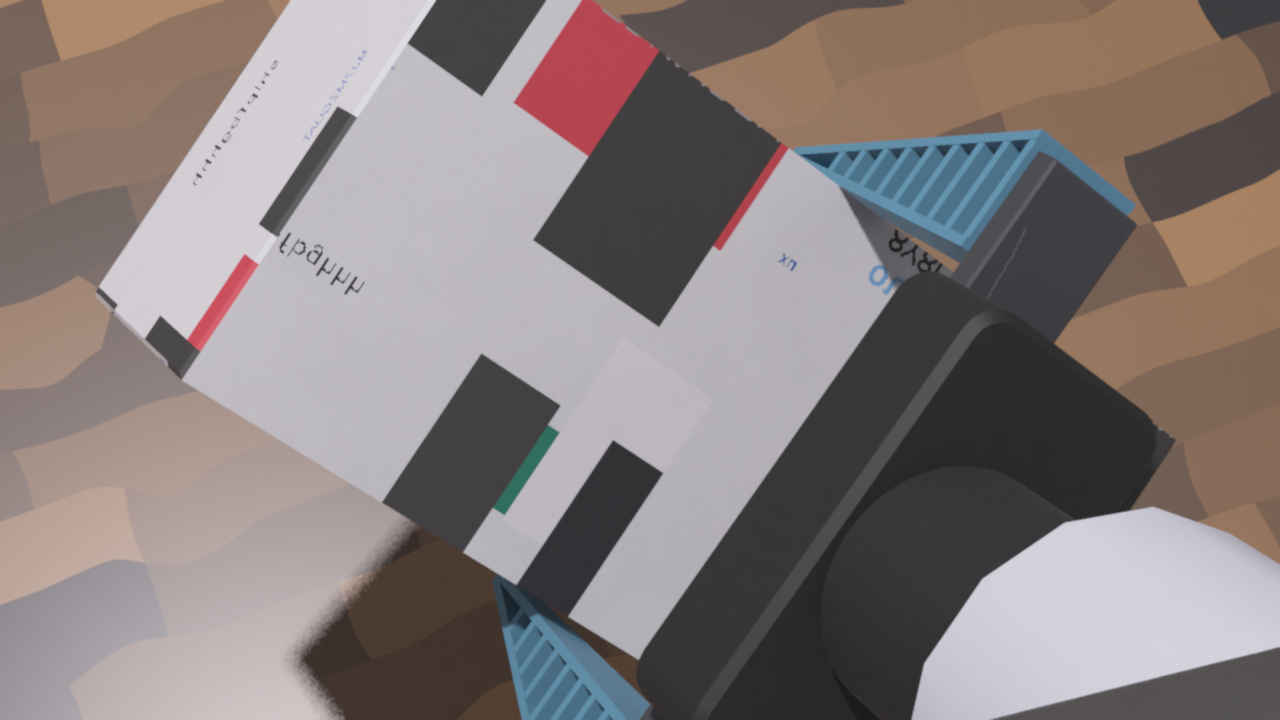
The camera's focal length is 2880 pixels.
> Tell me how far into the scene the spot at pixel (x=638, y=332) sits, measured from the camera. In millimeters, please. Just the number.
493
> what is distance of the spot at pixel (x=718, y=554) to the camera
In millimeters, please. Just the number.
441
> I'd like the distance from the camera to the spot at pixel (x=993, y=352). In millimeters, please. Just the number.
424
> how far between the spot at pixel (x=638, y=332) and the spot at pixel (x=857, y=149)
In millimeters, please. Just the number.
51
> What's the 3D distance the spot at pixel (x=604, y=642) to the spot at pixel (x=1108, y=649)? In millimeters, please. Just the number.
300
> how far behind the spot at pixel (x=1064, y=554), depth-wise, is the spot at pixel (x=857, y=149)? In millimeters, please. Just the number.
132
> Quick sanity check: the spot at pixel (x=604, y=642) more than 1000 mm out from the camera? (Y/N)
N.
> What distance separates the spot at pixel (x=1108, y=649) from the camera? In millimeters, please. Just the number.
351
